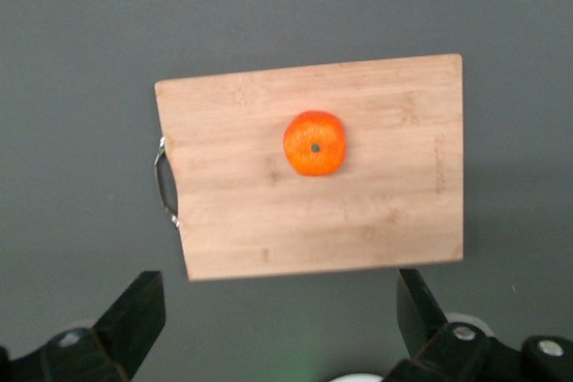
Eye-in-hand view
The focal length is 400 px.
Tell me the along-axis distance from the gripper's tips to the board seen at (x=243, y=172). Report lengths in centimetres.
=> 28.9 cm.
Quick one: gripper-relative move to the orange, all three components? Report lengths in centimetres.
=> 1.7 cm to the right, 4.3 cm up and 22.7 cm forward.
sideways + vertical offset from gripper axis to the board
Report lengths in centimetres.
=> 6.2 cm to the left and 0.5 cm up.
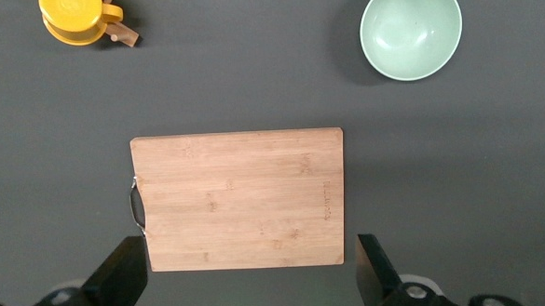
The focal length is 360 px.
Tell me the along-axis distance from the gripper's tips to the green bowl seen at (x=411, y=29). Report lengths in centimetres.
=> 36.5 cm.
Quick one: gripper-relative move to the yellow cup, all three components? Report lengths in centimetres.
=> 22.8 cm to the left, 17.3 cm up and 27.5 cm forward.
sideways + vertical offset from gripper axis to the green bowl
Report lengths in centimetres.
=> 20.4 cm to the right and 16.3 cm up.
